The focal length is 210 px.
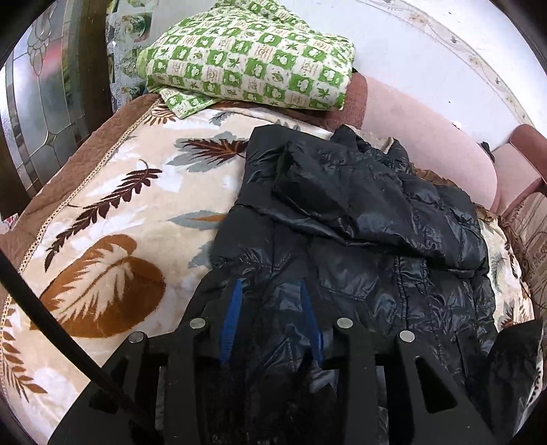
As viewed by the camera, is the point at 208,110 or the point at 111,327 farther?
the point at 208,110

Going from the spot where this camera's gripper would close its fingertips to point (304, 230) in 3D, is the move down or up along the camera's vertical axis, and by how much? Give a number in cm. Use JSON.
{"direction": "up", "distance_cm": 3.2}

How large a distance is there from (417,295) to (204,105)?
0.55 metres

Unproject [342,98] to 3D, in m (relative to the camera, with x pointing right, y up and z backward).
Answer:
(0.139, 0.256, -0.342)

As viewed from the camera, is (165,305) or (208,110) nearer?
(165,305)

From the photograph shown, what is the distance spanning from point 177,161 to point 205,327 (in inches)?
12.36

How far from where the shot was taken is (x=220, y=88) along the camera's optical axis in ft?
1.26

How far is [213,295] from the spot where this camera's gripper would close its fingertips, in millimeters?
59

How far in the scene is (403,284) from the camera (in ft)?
0.70

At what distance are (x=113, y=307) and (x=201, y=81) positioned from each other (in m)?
0.46

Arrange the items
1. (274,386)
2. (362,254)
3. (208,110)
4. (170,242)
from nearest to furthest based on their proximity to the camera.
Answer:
(274,386) < (170,242) < (362,254) < (208,110)

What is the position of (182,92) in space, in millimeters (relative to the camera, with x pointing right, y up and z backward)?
(-223, 337, -409)

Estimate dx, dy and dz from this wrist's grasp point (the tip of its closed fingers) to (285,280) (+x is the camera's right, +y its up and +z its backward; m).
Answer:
(0.012, -0.011, -0.053)

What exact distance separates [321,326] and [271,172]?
0.22 meters

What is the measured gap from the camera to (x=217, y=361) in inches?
2.45

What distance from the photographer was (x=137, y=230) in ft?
0.65

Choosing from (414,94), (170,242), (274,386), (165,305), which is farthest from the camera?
(414,94)

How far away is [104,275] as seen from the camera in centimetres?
14.9

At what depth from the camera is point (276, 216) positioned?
22.6 centimetres

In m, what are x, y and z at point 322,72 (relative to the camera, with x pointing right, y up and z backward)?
(0.096, 0.300, -0.314)

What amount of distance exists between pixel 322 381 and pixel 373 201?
20.0 cm

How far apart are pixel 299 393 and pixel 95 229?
28.3 centimetres

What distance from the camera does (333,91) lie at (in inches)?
13.08

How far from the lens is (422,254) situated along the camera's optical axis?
0.717 feet

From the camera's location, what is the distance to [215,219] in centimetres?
24.6

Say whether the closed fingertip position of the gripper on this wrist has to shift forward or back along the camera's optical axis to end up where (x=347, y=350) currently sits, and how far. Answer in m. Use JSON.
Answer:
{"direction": "back", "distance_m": 0.069}

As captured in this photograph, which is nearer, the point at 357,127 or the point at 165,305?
the point at 165,305
